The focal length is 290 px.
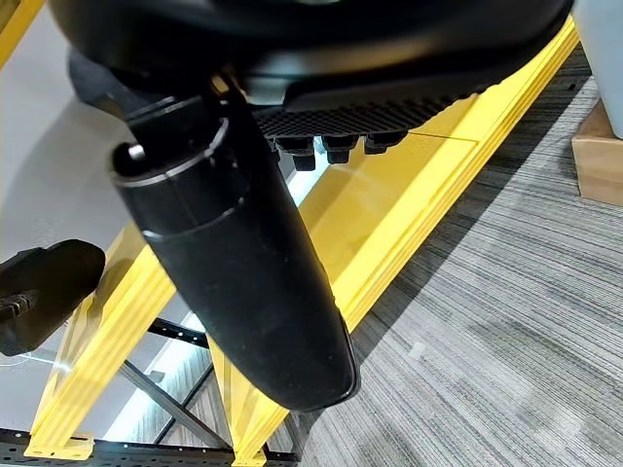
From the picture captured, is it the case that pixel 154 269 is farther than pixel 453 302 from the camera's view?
No

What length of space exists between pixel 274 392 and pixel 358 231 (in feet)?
2.03

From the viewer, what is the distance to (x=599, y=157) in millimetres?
511

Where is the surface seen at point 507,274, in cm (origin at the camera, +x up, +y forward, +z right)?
(-7.4, 64.7, 43.4)

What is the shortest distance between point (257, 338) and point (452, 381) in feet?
2.23

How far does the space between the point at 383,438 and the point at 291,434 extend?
0.28 m

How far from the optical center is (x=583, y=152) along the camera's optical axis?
1.731ft

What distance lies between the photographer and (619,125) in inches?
15.51

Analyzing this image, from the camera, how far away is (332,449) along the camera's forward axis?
2.330ft

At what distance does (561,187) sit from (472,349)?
0.42 metres

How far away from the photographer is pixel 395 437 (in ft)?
2.07

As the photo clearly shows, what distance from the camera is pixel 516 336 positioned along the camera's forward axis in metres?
0.58

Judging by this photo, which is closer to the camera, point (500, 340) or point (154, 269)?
point (154, 269)

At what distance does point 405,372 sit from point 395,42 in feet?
2.47

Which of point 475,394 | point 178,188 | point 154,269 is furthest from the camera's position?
point 475,394

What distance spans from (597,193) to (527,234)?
0.14 metres

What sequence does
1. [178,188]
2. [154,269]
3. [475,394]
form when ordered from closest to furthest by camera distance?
[178,188] < [154,269] < [475,394]

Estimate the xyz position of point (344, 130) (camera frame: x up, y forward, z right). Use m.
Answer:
(0.030, 0.080, 0.009)

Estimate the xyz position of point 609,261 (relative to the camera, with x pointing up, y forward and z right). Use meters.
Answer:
(-0.038, 0.536, 0.552)

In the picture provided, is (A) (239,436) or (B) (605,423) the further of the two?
(A) (239,436)

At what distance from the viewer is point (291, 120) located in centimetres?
7.2

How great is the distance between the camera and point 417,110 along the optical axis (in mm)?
67

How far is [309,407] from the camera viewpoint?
91mm
